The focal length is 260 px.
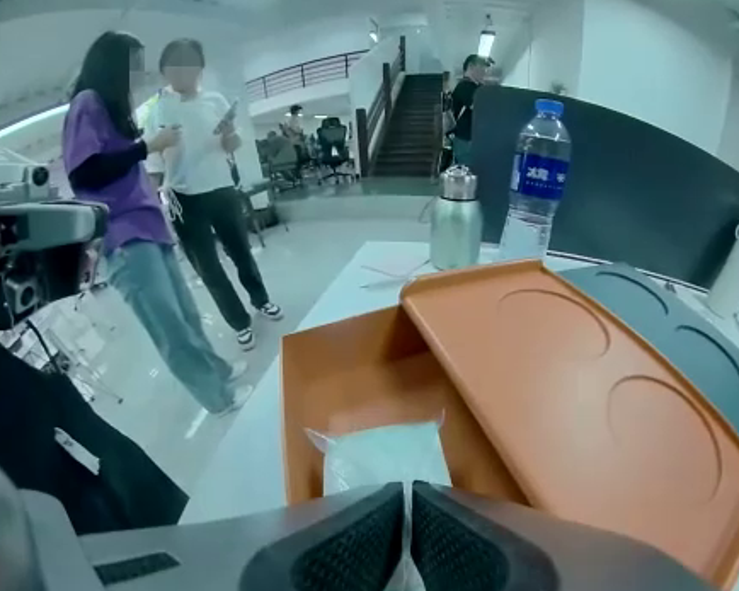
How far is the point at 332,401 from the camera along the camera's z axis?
0.192 meters

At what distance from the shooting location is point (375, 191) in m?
3.540

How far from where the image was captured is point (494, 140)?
1.038 feet

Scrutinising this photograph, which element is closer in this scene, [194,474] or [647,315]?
[647,315]

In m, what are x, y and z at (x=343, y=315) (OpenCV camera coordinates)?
(-0.031, 0.023, 0.299)

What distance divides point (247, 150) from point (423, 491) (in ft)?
12.674

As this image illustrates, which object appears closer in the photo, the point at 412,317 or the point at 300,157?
the point at 412,317

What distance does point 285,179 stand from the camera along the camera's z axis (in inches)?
157.31

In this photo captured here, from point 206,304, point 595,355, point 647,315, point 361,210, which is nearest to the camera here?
point 595,355

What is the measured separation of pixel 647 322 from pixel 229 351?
5.575ft

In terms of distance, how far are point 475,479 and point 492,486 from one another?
0.038ft

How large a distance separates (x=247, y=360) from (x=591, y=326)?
4.906ft

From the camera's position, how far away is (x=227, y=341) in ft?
5.016

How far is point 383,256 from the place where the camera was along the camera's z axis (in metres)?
0.428

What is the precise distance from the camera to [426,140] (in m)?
3.887

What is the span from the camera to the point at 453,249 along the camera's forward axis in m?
0.348

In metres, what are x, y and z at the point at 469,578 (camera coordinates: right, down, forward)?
(0.028, 0.086, 0.045)

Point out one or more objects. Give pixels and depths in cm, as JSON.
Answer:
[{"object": "orange box", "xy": [312, 397], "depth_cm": 19.5}, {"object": "raised lid", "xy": [581, 390], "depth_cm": 10.0}]
